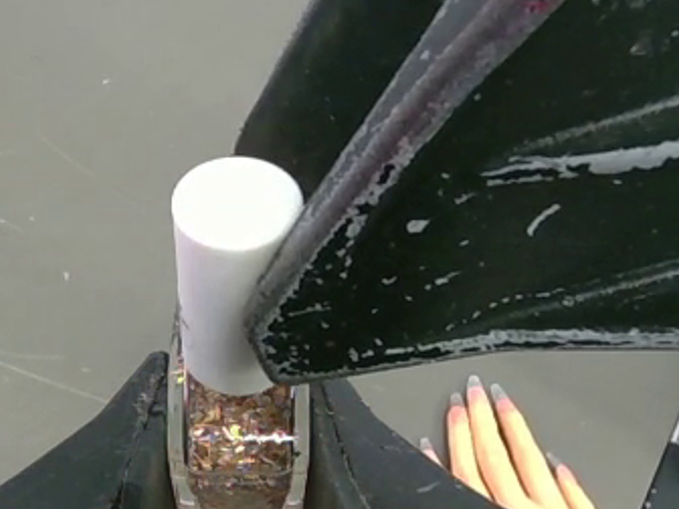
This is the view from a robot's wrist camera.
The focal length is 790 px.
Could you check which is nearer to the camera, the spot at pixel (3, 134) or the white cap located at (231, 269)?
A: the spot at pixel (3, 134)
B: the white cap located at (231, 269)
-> B: the white cap located at (231, 269)
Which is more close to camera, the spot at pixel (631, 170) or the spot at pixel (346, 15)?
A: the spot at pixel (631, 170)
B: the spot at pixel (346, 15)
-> A: the spot at pixel (631, 170)
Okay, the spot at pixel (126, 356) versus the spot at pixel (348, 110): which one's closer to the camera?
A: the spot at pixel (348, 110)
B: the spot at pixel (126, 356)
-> A: the spot at pixel (348, 110)
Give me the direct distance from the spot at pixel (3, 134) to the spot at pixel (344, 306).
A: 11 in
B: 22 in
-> B: 22 in
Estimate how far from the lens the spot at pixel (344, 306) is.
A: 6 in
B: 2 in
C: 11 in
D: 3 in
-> D: 3 in
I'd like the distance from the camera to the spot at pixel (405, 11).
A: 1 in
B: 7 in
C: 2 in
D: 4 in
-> D: 4 in
